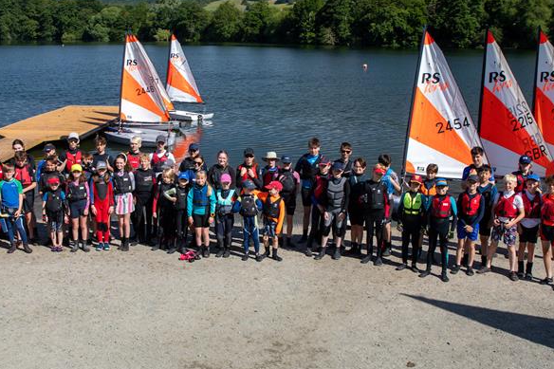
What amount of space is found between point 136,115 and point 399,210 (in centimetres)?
1706

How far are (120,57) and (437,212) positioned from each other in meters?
70.4

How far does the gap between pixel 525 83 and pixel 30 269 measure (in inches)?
1680

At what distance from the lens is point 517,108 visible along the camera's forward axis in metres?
12.6

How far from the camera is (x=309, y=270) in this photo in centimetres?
1028

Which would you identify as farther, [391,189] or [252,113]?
[252,113]

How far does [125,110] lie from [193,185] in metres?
15.6

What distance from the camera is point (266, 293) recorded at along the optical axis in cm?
934

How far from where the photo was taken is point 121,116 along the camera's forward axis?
24950 mm

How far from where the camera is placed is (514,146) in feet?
42.3

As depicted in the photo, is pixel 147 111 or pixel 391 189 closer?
pixel 391 189

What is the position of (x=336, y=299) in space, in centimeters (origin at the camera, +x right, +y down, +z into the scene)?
(88, 170, 925)

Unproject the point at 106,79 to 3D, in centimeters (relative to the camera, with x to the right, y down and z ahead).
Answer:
(-1471, -910, 5231)

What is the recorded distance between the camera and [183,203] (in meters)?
10.7

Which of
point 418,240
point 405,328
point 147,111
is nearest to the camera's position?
point 405,328

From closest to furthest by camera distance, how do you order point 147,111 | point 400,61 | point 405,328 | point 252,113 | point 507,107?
point 405,328
point 507,107
point 147,111
point 252,113
point 400,61

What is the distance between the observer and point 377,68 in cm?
5995

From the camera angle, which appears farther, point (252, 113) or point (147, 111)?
point (252, 113)

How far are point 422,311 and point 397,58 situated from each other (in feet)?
217

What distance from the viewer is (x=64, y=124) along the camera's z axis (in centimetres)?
2714

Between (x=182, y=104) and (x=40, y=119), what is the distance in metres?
10.2

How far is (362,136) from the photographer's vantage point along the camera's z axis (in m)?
28.4

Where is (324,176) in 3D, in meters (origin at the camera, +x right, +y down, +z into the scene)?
(0.82, -0.13, 10.71)
